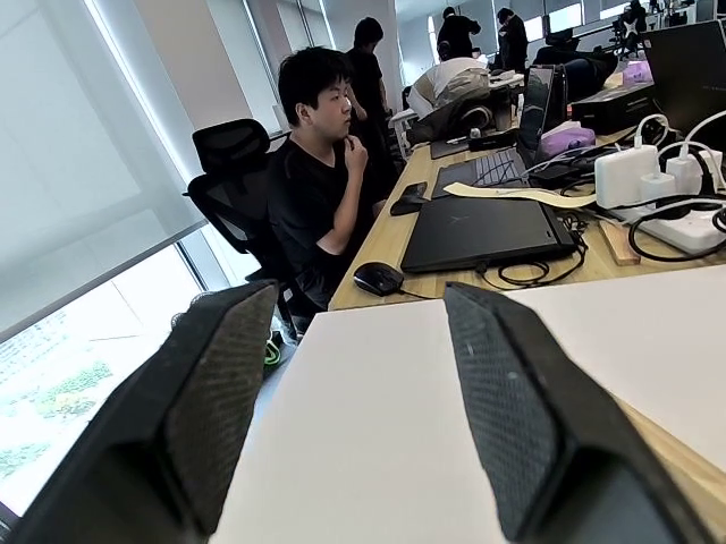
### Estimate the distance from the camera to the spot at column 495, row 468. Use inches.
2.8

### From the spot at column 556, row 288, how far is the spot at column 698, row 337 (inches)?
6.2

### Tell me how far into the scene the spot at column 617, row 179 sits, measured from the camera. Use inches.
21.0

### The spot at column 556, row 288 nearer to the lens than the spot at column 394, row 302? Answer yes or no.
Yes.

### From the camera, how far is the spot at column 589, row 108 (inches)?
40.9

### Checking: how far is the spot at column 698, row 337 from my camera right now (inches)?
13.1

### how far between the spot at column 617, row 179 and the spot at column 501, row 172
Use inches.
19.6

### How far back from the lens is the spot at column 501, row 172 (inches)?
39.5

